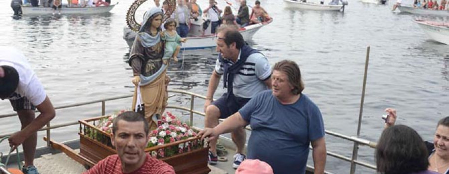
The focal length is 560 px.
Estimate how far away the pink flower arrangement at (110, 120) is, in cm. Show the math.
Edges: (123, 109), (107, 132)
Real span ≈ 31.3 cm
Apparent span = √((123 − 107)² + (132 − 109)²) = 28 px
Depth = focal length × real span ÷ apparent span = 560 × 31.3 ÷ 28 = 626.0 cm
